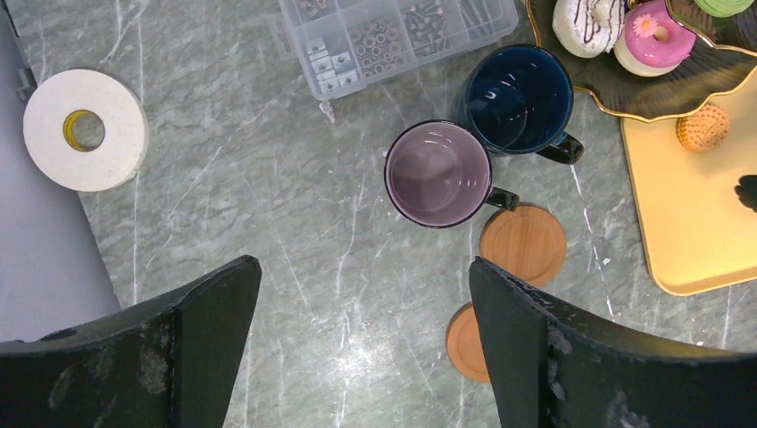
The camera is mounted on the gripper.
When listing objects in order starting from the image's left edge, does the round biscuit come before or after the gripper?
After
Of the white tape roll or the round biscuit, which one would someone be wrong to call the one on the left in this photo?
The round biscuit
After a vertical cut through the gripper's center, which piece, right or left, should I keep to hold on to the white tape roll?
Left
